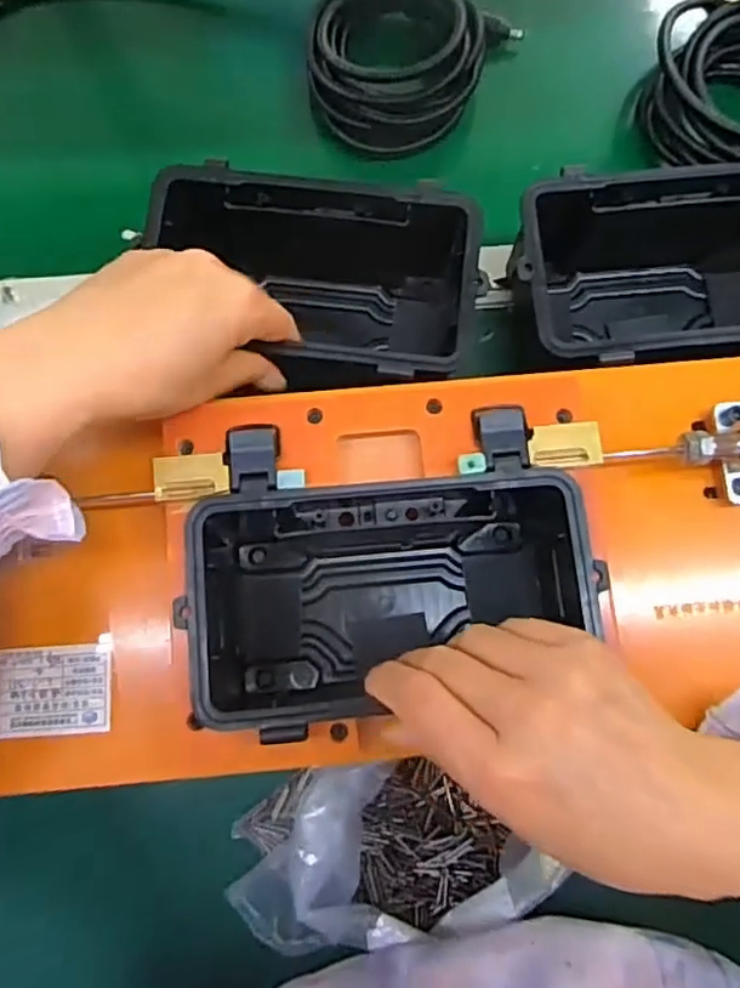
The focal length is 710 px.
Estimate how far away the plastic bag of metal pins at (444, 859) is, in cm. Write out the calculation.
Edge pixels: (228, 902), (563, 866)
True size ≈ 17.5 cm
Apparent size = √((563 − 228)² + (902 − 866)²) = 337 px
Distance from the camera = focal length × true size / apparent size = 710 × 17.5 / 337 = 36.9 cm
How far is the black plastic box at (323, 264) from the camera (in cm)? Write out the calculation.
Edge pixels: (140, 244), (477, 288)
True size ≈ 19.6 cm
Apparent size = √((477 − 140)² + (288 − 244)²) = 340 px
Distance from the camera = focal length × true size / apparent size = 710 × 19.6 / 340 = 40.9 cm
